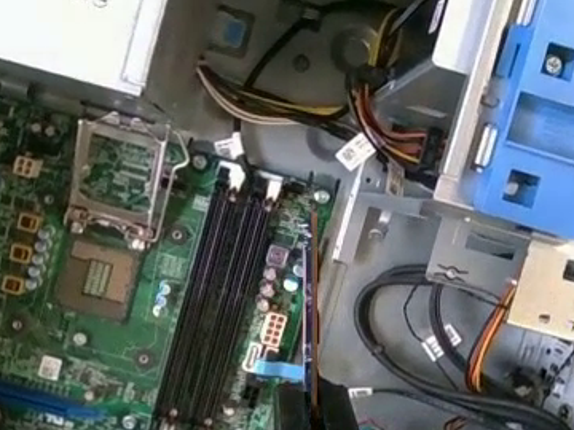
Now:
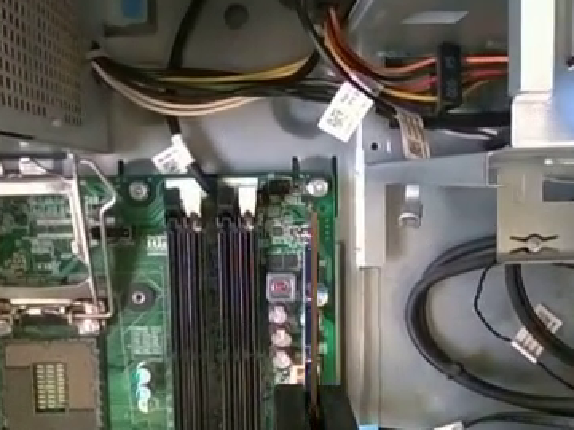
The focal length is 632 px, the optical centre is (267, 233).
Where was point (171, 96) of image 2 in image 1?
[240, 104]
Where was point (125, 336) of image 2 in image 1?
[159, 259]
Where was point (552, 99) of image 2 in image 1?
[458, 181]
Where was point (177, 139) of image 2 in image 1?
[236, 135]
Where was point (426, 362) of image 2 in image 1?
[360, 339]
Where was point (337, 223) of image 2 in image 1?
[327, 225]
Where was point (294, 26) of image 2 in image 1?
[339, 83]
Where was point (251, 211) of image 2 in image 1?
[273, 198]
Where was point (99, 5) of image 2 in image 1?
[210, 27]
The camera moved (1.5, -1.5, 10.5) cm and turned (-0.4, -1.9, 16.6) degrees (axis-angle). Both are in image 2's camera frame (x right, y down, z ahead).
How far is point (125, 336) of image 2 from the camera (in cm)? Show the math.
Same point in image 1: (159, 259)
Lens distortion: small
Corrected for the turn = (159, 259) rotated by (0.4, 1.9, -16.6) degrees = (191, 281)
Parallax in x = 191 - 125 = 66 px
Pixels from centre = 191 - 267 = -76 px
Depth = (focal length · move right - pixels from centre · move ahead) / parallax = (632 · 1.5 - (-76) · 10.5) / 66 = (948 - (-798)) / 66 = 1746 / 66 = 26.5 cm
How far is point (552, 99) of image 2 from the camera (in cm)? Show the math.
Same point in image 1: (458, 181)
Lens distortion: small
Corrected for the turn = (458, 181) rotated by (0.4, 1.9, -16.6) degrees = (457, 120)
Parallax in x = 457 - 552 = -95 px
Pixels from centre = 457 - 267 = 190 px
Depth = (focal length · move right - pixels from centre · move ahead) / parallax = (632 · 1.5 - 190 · 10.5) / (-95) = (948 - 1995) / (-95) = -1047 / (-95) = 11.0 cm
